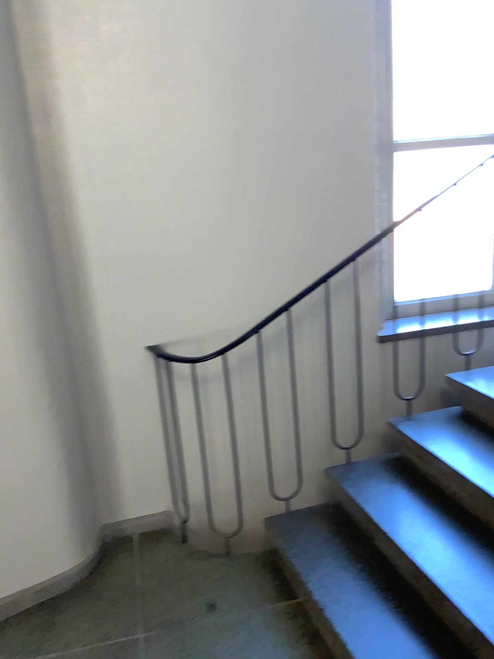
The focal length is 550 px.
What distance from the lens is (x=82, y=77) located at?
7.12 feet

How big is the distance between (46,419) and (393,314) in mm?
1756

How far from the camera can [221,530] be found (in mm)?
2750

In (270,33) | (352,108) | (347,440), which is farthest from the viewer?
(347,440)

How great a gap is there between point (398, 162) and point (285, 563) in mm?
1997

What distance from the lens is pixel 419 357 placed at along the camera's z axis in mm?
2830

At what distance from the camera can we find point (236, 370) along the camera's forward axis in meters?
2.61

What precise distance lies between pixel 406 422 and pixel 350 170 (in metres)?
1.19

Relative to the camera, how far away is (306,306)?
8.57 ft

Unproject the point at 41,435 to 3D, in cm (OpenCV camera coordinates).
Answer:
(-82, 45, 219)

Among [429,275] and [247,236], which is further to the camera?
[429,275]

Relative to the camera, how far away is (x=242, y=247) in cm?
248

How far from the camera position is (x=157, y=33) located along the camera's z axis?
221cm

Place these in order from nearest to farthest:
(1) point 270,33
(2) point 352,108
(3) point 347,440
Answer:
(1) point 270,33
(2) point 352,108
(3) point 347,440

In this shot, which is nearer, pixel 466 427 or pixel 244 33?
pixel 244 33

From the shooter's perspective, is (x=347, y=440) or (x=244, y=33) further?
(x=347, y=440)

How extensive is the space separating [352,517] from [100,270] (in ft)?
4.76

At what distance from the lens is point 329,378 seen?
8.97 ft

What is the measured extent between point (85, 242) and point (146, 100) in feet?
2.08

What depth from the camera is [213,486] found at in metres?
2.71

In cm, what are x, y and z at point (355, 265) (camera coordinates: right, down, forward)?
(52, -27, 262)

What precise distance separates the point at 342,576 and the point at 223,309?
3.97ft

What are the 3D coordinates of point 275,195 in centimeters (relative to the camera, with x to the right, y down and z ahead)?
(13, -57, 246)
